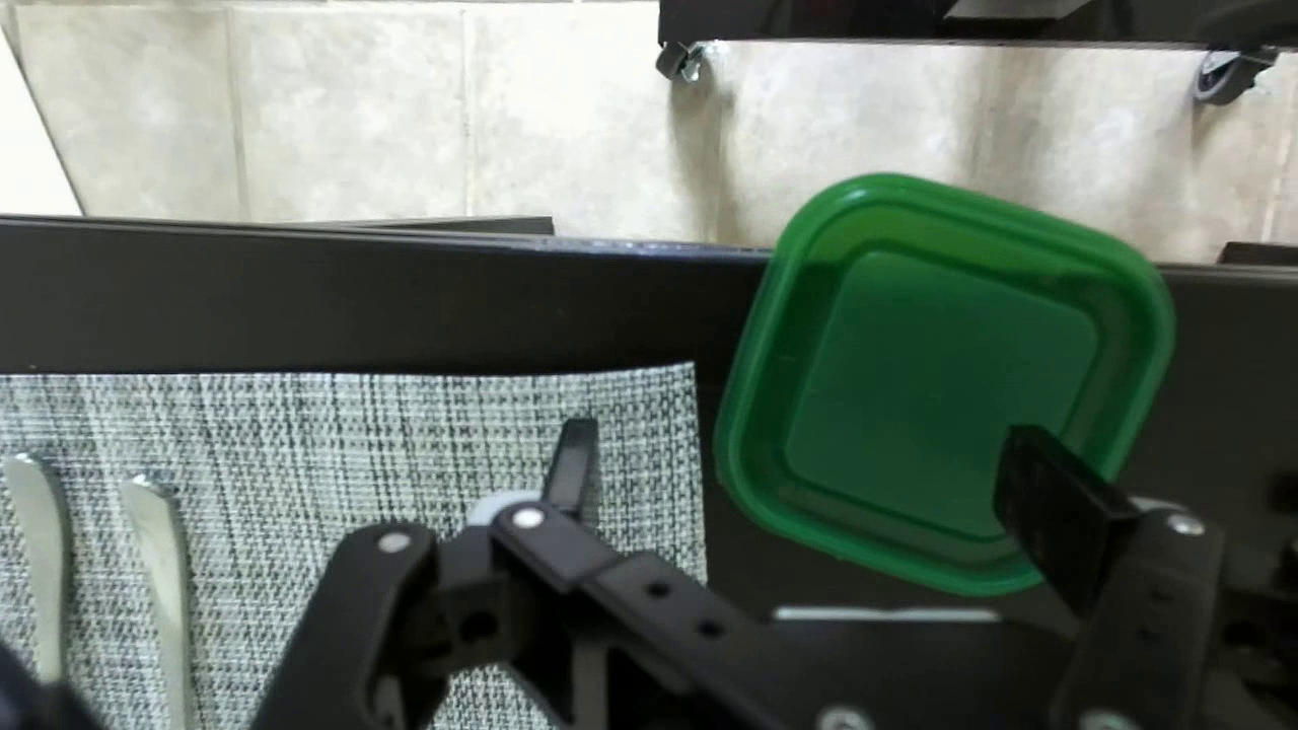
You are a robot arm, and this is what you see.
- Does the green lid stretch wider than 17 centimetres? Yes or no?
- no
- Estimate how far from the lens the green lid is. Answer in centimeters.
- About 16.6 centimetres.
